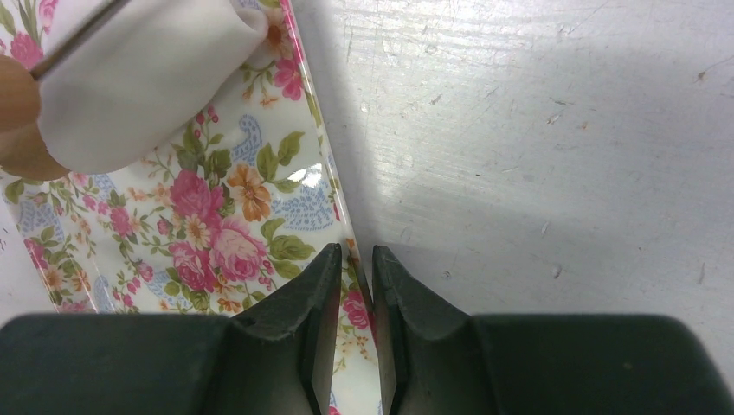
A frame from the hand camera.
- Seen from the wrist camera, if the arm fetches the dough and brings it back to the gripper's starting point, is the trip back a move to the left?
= no
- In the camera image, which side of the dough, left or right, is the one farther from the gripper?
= left
